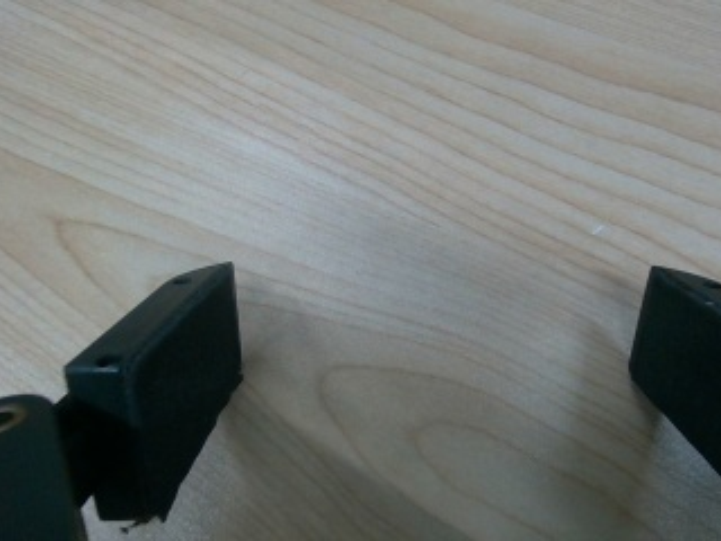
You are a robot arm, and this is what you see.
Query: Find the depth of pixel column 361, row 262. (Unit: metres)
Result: Approximately 0.114 metres.
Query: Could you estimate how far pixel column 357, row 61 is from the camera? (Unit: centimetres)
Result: Approximately 14.5 centimetres.
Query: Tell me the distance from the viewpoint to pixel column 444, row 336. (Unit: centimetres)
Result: Approximately 10.4 centimetres.
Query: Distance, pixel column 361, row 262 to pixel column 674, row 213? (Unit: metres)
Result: Approximately 0.077 metres.
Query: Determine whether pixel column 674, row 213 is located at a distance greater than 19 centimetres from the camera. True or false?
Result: False.
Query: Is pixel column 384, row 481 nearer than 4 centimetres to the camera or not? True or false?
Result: False.
